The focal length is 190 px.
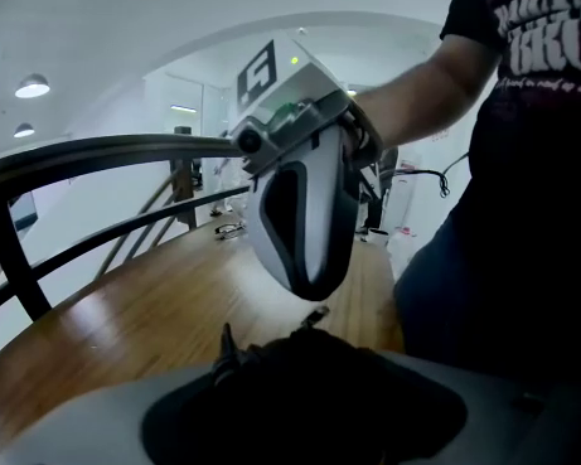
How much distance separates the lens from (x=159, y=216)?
55.1cm

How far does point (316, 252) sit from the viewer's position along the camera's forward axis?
8.5 cm

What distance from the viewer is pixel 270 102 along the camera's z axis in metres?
0.118

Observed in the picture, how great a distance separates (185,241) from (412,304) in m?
0.550

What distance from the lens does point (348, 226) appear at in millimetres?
95

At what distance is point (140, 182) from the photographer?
1764mm

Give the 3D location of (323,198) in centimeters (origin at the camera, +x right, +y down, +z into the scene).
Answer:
(1.6, -1.7, 9.4)

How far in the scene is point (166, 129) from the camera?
277.8cm

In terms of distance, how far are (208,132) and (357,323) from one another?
4.344 meters

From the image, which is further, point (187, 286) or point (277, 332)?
point (187, 286)

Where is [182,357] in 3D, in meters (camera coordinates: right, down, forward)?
(-0.138, 0.150, 0.189)

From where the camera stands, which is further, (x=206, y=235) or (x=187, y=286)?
(x=206, y=235)

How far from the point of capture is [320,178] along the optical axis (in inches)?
3.92

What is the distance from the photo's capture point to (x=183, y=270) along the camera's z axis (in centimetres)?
36.8

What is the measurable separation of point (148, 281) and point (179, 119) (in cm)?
380.6

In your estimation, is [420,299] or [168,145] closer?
[420,299]

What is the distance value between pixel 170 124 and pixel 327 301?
12.605 ft

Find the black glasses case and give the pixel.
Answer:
(311, 424)
